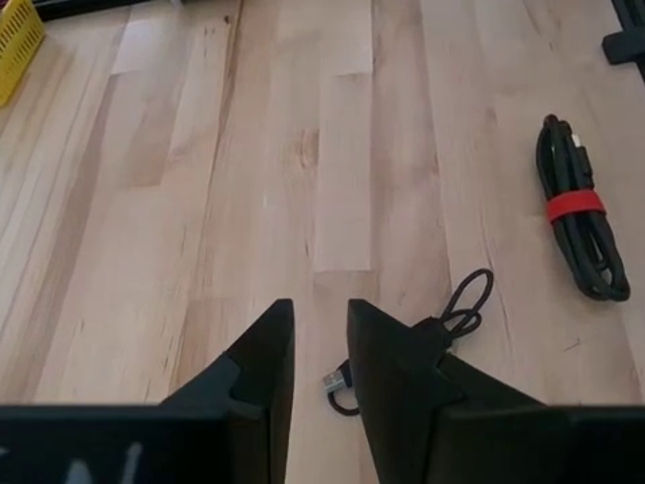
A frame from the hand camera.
Prompt: Okay, point <375, 46> versus point <516, 118>: which one's closer to the camera? Tell me briefly.
Response: Looking at point <375, 46> and point <516, 118>, the camera sits closer to point <516, 118>.

Prompt: At what distance from the camera does point <202, 141> appear (cm)? Tell me briefly.
Response: The estimated depth of point <202, 141> from the camera is 39 centimetres.

Prompt: Point <632, 217> — depth (cm)? Tell me briefly.
Response: The distance between the lens and point <632, 217> is 30 centimetres.

